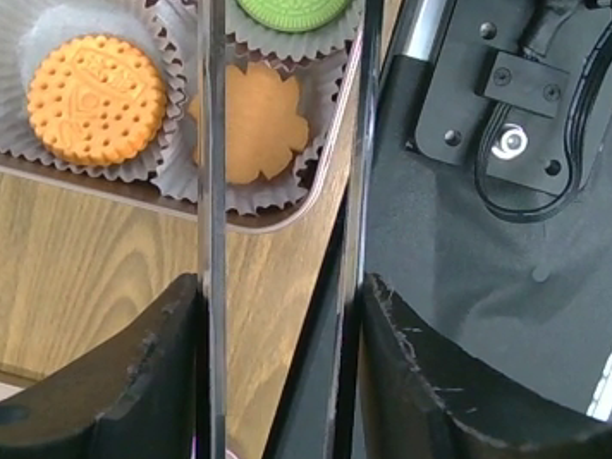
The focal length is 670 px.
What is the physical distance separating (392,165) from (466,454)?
0.205 meters

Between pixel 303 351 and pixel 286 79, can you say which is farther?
pixel 303 351

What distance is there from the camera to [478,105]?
249mm

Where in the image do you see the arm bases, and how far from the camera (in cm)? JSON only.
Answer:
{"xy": [538, 136], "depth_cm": 25.0}

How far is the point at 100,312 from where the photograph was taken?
0.889ft

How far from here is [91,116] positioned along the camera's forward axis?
0.231 m

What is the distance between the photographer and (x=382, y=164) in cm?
26.0

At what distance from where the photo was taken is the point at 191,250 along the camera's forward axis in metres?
0.267

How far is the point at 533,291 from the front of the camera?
0.271 metres

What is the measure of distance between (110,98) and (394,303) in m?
0.148

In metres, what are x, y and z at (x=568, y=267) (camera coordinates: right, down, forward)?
(0.104, 0.015, 0.269)

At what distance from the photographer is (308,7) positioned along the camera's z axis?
0.230 metres

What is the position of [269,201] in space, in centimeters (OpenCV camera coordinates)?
(-1.3, -1.0, 23.9)

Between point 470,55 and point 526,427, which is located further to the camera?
point 470,55

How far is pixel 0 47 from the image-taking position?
0.232 metres

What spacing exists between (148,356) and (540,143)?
195 mm

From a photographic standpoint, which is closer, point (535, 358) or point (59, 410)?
point (59, 410)

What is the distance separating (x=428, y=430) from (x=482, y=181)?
18.9cm
